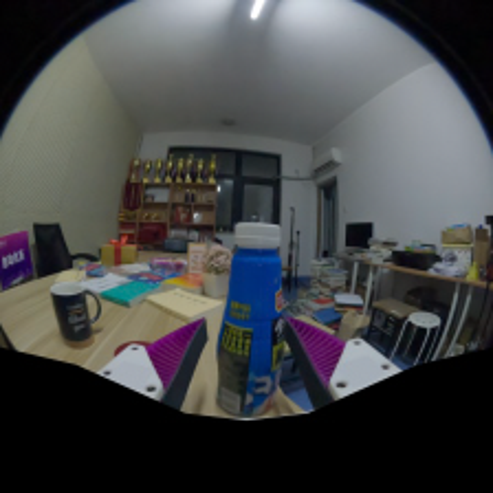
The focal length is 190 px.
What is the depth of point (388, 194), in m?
1.795
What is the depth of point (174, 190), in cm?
321.5
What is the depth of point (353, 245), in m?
2.470
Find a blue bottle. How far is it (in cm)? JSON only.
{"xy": [249, 342], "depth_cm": 13.0}
